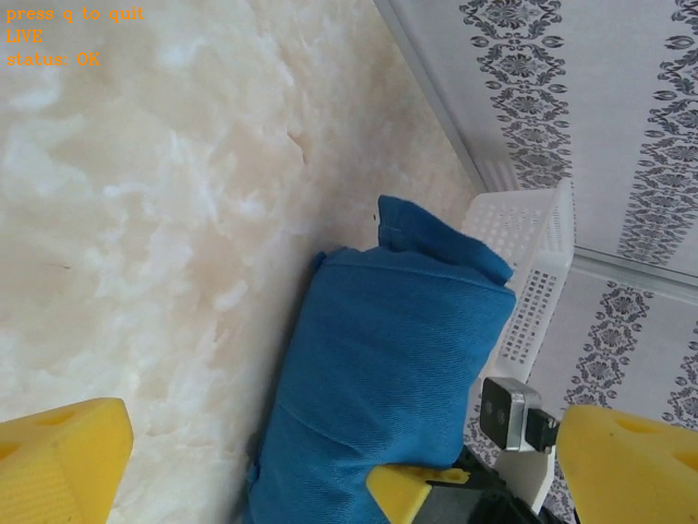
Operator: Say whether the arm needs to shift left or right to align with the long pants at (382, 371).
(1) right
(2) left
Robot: 1
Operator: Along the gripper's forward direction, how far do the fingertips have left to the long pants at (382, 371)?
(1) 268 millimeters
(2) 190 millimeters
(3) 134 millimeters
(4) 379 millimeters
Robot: 3
